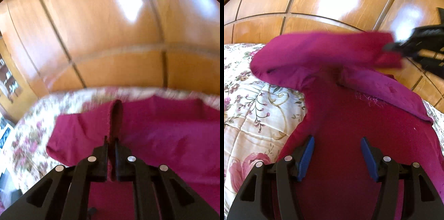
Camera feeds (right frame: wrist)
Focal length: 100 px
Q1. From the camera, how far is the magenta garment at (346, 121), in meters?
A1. 0.144

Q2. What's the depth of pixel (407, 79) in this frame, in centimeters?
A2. 46.8

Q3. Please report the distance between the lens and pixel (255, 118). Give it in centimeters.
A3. 10.6

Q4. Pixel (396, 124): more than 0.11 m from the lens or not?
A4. Yes

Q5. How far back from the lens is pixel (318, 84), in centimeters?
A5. 17.2

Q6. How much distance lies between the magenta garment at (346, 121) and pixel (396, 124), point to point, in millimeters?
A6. 105

